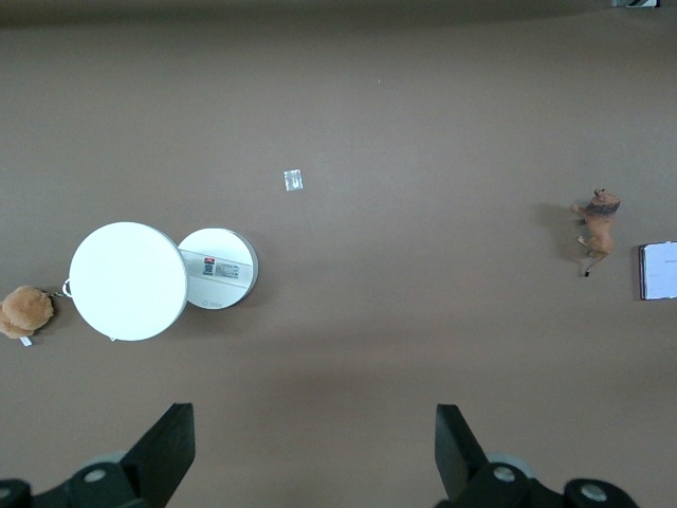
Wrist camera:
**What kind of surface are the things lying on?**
They are lying on a plain, smooth grey-brown surface.

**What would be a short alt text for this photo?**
Small objects scattered below a robot gripper camera

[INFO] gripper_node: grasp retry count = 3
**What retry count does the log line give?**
The log line gives a grasp retry count of 3.

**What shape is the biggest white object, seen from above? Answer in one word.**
Round

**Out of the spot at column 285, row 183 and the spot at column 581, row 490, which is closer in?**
The spot at column 581, row 490

